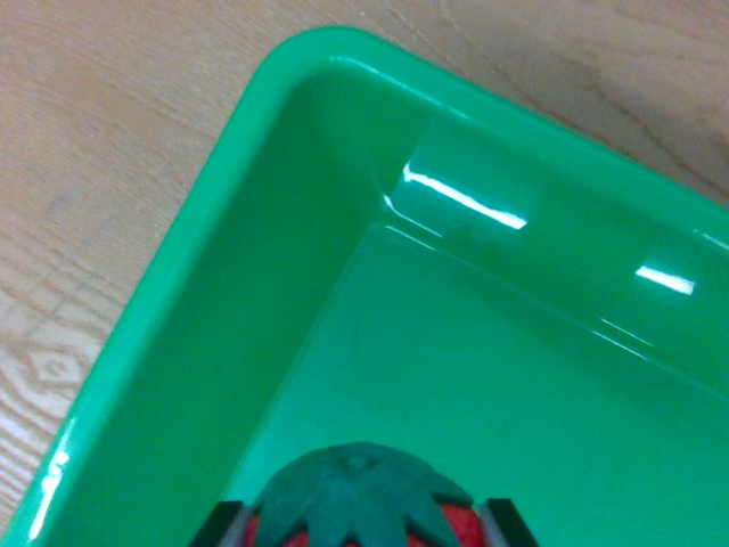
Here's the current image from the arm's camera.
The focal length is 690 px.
camera-to-glossy green plastic bin at x=170, y=274 distance: 0.192 m.
the point at x=403, y=271 depth estimate: 0.313 m.
estimated depth of the strawberry at x=359, y=501: 0.118 m.
the point at x=384, y=267 range from camera: 0.314 m.
